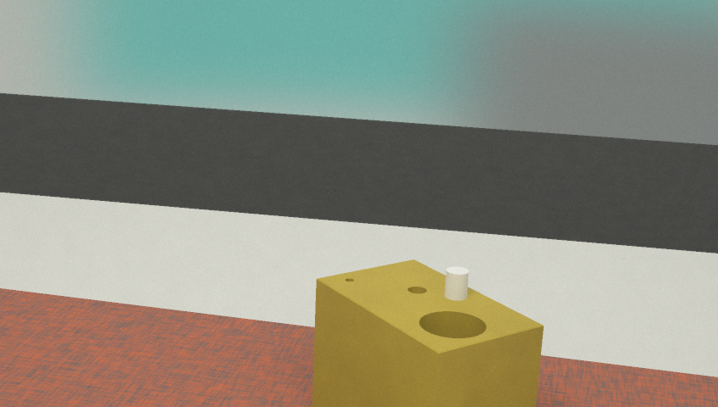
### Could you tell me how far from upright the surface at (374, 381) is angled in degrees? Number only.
0

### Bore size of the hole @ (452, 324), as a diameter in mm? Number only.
30

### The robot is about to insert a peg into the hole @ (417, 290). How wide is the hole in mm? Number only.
9

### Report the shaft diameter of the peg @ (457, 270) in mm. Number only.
11

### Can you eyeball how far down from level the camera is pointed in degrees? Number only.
17

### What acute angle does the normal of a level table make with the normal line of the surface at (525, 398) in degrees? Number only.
90

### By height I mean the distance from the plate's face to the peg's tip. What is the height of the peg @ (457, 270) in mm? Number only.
13

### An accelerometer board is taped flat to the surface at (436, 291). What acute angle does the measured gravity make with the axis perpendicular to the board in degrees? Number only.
0

